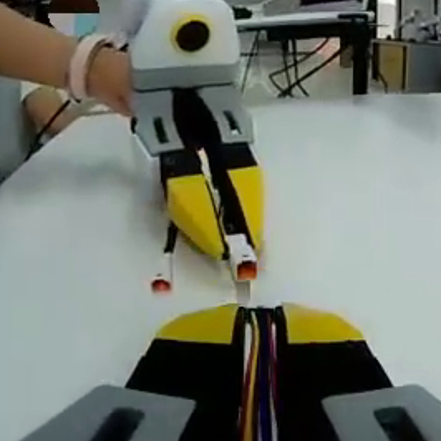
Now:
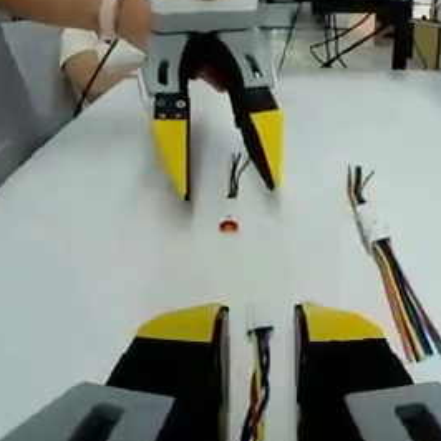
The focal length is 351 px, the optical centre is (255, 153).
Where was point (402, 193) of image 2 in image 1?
[365, 229]
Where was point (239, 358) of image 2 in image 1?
hidden
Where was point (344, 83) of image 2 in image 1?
[307, 112]
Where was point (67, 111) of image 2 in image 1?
[26, 147]
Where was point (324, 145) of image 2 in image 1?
[282, 181]
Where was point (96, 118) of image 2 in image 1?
[53, 159]
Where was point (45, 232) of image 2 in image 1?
out of view
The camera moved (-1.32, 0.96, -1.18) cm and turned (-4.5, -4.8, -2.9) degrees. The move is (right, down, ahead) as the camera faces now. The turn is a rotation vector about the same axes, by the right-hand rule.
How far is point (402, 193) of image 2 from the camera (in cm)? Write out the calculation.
Same point in image 1: (365, 229)
Lens distortion: too large to triangulate
Depth by eye ≈ 22.4 cm
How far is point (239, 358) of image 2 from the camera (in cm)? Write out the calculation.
Same point in image 1: hidden, so can't triangulate
Depth by eye ≈ 11.6 cm
